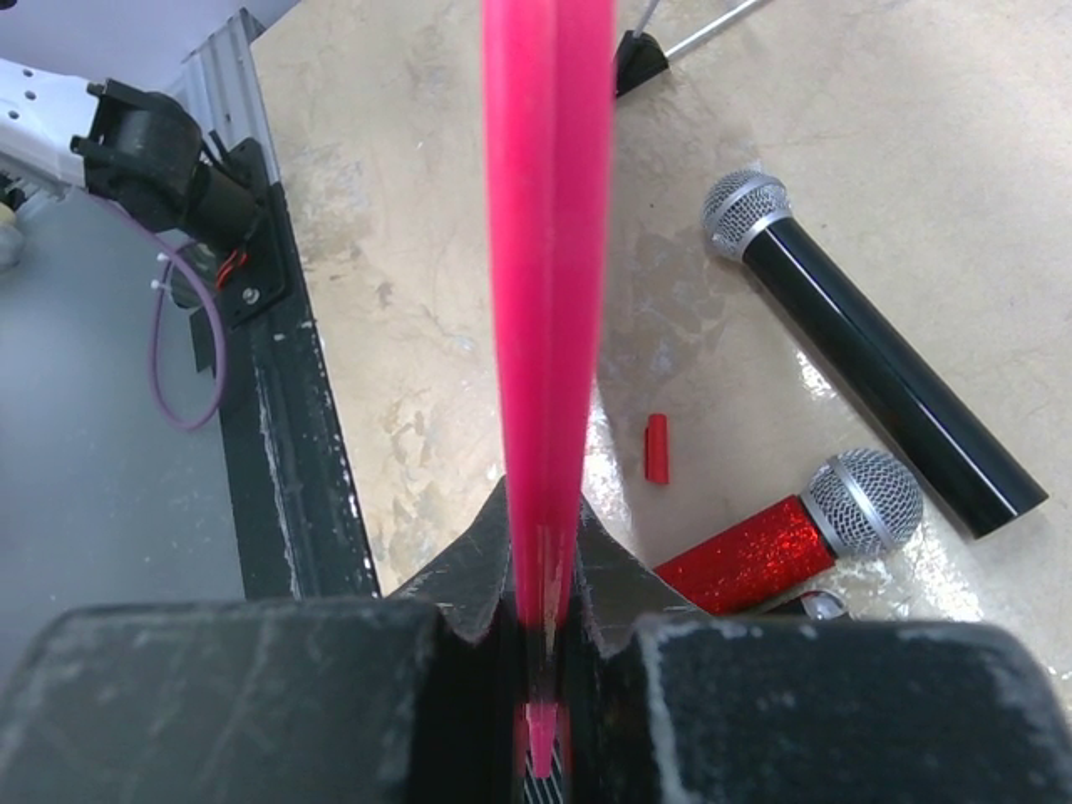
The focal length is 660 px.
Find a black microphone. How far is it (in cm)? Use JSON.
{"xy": [989, 489], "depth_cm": 28.9}
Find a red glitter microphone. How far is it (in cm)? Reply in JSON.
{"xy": [861, 503], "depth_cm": 29.3}
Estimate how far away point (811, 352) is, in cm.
36.4
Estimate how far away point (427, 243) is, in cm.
50.9
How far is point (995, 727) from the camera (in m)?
0.037
